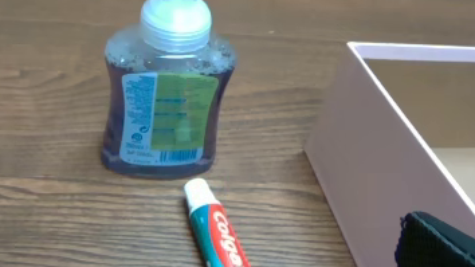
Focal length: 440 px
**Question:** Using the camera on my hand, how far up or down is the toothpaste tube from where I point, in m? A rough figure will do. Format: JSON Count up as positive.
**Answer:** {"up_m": -0.13}

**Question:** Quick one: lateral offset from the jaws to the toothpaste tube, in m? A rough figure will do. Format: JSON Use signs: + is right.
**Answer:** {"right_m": 0.02}

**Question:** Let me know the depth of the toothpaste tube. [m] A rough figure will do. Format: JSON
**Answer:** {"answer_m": 0.24}

